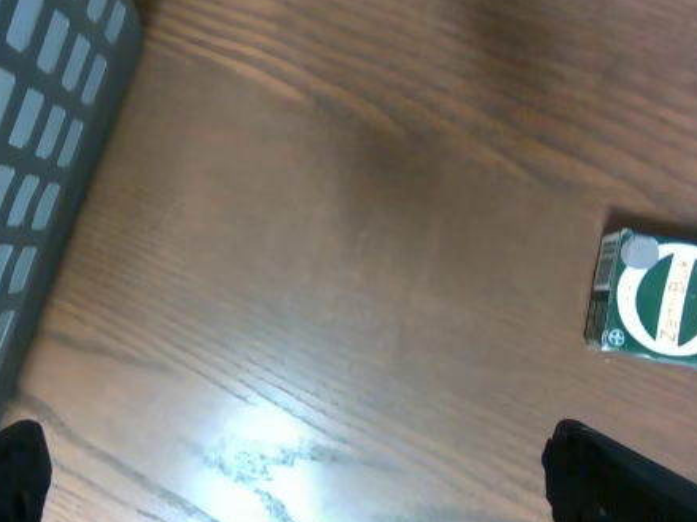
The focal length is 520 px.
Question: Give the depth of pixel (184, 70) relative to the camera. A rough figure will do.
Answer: approx. 32 cm

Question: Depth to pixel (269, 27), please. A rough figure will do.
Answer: approx. 32 cm

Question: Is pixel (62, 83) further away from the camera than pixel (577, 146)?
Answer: no

